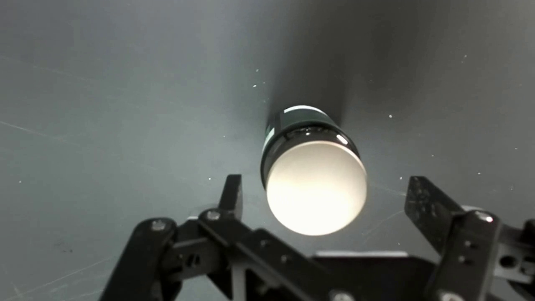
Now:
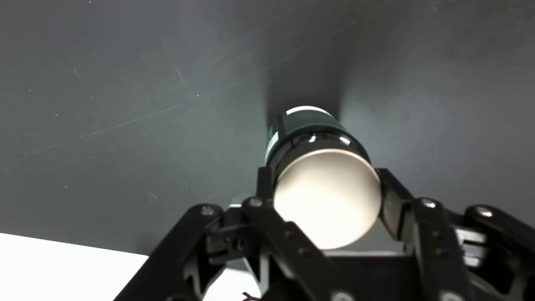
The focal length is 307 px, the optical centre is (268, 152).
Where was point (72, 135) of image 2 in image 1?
out of view
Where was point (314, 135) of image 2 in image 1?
moved
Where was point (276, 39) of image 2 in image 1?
[95, 275]
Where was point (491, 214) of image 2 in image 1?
on the gripper
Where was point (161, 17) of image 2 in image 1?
[1, 251]
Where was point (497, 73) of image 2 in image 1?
out of view
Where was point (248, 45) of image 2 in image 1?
[72, 276]
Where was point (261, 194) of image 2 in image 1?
on the gripper
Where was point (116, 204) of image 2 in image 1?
out of view
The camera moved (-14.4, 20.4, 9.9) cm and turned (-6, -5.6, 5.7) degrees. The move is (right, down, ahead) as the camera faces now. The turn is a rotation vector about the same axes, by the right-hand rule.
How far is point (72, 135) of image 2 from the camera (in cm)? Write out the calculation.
In image 1: out of view, so can't triangulate
Estimated depth ~ 30.1 cm
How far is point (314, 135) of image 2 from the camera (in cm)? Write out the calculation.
In image 1: it moved, so can't triangulate
Estimated depth ~ 17.6 cm
